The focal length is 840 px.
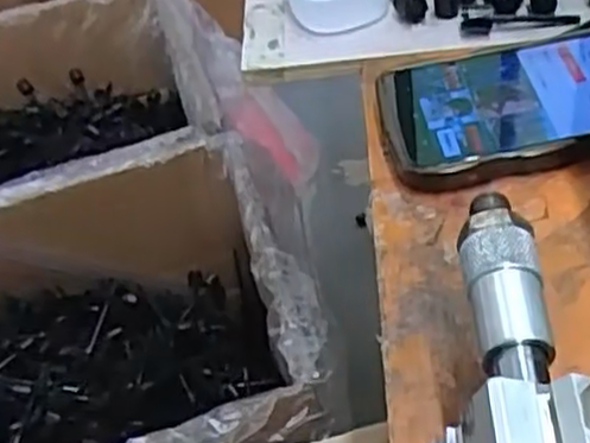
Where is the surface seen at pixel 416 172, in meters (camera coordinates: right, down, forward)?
(0.053, -0.021, 0.363)

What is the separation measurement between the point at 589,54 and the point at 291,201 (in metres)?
0.468

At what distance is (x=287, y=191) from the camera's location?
0.827 meters

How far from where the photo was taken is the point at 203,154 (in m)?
0.814

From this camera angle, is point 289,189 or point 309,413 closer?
point 309,413

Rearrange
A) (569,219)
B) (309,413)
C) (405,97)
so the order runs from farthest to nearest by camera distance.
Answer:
(309,413) > (405,97) > (569,219)

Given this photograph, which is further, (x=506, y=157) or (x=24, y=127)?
(x=24, y=127)

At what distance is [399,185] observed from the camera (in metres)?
0.368

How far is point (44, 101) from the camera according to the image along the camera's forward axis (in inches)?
42.85

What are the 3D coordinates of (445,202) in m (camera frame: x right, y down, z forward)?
(0.065, -0.008, 0.358)

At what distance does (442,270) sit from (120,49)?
0.809 metres

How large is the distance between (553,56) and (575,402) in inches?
10.00

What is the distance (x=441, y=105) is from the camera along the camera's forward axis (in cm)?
38.7

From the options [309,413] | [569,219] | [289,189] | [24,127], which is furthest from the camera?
[24,127]

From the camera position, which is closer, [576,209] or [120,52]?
[576,209]

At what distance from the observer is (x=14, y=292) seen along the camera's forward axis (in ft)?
2.816

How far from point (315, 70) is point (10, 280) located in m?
0.507

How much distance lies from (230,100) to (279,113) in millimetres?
65

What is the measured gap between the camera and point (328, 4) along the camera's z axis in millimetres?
446

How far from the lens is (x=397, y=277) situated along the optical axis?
1.112 feet

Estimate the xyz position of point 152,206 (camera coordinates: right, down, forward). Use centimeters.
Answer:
(-13.6, -1.5, 84.2)

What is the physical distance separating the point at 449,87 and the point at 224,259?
1.739 feet

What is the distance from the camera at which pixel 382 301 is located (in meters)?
0.335
